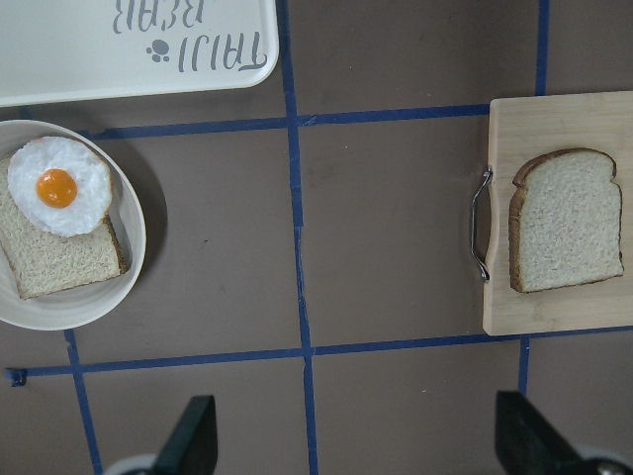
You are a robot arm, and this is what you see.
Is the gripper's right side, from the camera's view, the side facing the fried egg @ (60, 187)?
no
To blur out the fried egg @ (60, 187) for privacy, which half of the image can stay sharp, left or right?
right
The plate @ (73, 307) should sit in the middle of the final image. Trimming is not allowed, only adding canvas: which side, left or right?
left
